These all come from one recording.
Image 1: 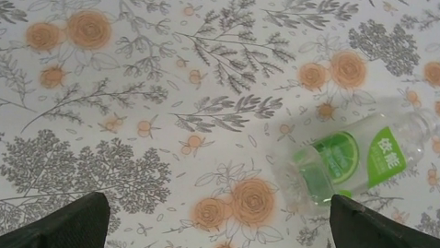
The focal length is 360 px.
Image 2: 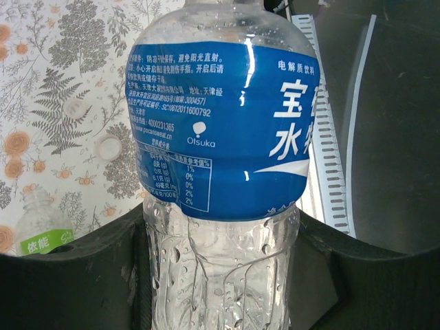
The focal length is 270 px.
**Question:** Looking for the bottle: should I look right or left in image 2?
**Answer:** left

